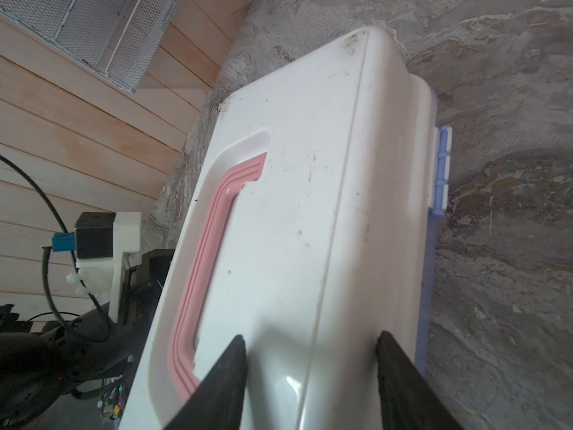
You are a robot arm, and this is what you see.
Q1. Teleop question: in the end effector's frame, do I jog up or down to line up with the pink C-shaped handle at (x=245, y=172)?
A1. It's up.

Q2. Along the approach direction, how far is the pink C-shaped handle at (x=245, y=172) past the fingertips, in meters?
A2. Close to 0.081 meters.

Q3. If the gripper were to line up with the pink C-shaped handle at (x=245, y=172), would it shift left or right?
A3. The pink C-shaped handle at (x=245, y=172)? left.

